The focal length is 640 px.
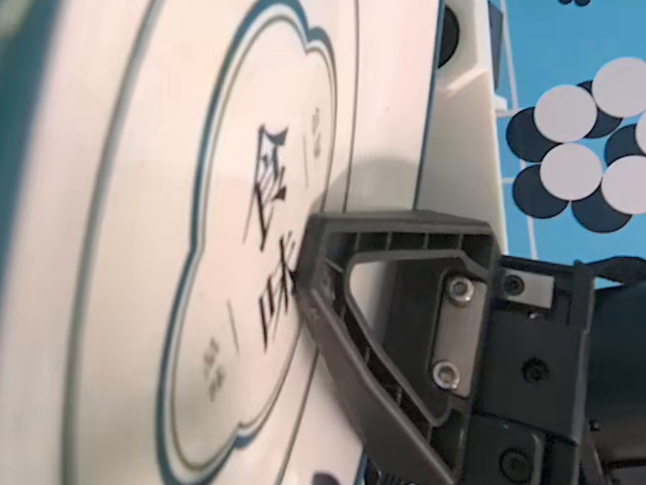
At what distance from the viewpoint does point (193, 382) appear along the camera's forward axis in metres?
0.109

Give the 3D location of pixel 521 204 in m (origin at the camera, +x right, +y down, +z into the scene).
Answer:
(0.174, -0.037, 0.626)

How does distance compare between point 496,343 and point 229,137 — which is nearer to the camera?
point 229,137

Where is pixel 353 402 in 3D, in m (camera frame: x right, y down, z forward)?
(0.006, 0.038, 0.181)

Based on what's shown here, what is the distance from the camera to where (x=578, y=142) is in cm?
60.1

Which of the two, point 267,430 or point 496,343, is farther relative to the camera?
point 496,343

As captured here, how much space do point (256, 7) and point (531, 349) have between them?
0.157 m

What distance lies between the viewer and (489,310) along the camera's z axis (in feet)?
0.694

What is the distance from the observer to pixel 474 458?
199 millimetres

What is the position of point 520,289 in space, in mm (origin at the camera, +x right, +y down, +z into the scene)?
(59, 12, 220)

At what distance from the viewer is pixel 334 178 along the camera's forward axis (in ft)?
0.531

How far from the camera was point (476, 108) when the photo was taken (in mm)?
216

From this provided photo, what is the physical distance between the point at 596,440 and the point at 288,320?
131 millimetres

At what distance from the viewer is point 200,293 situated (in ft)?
0.342

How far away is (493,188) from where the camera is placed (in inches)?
8.88

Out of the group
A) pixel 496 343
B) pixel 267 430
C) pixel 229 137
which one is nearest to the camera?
pixel 229 137

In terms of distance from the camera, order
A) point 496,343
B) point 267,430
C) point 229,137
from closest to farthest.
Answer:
point 229,137 → point 267,430 → point 496,343

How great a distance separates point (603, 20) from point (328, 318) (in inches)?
19.91

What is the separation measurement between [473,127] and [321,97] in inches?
3.72

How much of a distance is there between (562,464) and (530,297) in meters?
0.045

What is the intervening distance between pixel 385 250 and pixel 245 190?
74 mm

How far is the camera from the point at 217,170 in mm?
97
